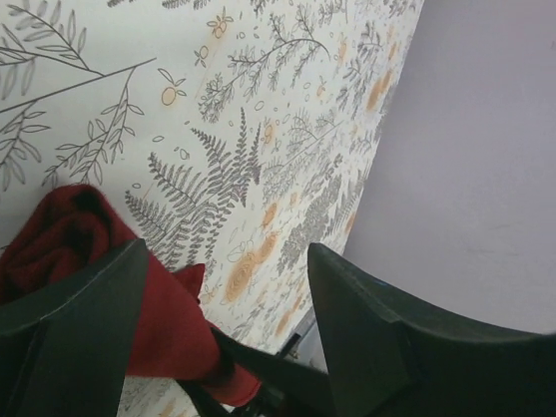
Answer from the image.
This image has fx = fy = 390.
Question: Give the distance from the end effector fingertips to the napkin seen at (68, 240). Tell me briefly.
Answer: The straight-line distance between the gripper tips and the napkin seen at (68, 240) is 2 in.

